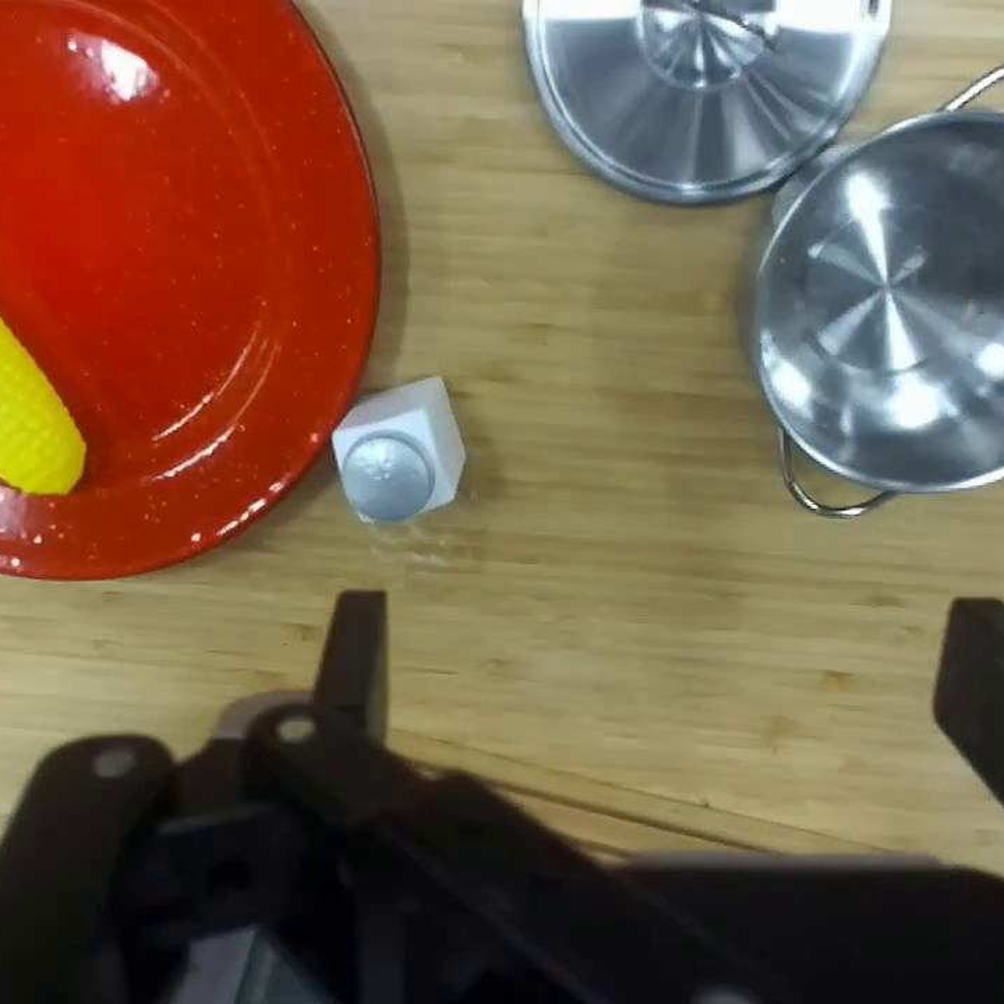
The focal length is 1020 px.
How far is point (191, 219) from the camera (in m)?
0.380
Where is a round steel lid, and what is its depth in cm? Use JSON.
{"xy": [700, 92], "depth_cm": 35.5}
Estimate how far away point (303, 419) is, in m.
0.388
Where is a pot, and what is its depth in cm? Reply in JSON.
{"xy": [948, 262], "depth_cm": 35.6}
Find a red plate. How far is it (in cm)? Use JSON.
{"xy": [112, 141], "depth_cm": 36.8}
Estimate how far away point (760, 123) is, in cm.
35.6
